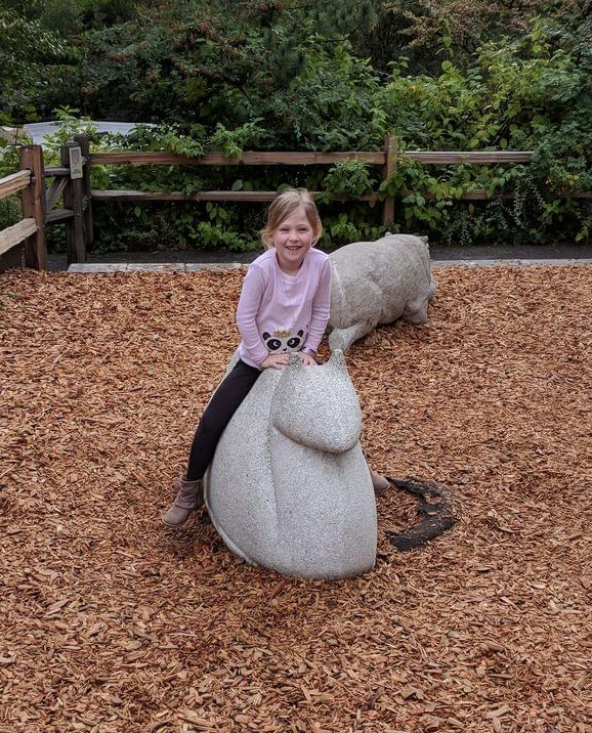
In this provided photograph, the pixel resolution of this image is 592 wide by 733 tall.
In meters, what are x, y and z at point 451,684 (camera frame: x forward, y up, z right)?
(3.03, -1.10, 0.54)

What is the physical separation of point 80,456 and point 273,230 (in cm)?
176

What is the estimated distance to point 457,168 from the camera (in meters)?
10.6

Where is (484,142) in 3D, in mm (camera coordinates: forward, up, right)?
(11299, 2893, 2443)

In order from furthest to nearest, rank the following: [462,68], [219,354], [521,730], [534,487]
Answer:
[462,68]
[219,354]
[534,487]
[521,730]

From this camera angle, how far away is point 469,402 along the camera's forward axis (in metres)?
5.66

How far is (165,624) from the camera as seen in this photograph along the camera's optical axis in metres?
3.33

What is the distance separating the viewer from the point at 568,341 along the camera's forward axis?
676 cm

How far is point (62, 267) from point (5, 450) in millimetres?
5215

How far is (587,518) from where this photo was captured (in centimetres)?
419

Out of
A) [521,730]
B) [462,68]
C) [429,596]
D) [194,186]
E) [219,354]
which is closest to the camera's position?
[521,730]

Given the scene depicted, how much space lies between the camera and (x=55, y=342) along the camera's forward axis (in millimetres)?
6282

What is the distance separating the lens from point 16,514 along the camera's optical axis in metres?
4.03

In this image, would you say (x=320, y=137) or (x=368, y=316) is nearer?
(x=368, y=316)

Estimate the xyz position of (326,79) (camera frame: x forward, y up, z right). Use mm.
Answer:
(10878, 3578, 376)

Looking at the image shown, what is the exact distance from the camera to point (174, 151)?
9.78 m

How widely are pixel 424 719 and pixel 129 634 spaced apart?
3.70 ft

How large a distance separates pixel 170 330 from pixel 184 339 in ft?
0.73

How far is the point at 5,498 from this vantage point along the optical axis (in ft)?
13.6

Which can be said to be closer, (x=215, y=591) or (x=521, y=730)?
(x=521, y=730)

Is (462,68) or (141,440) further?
(462,68)

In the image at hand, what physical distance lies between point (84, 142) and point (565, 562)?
7.38 metres

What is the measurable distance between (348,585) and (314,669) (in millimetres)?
519
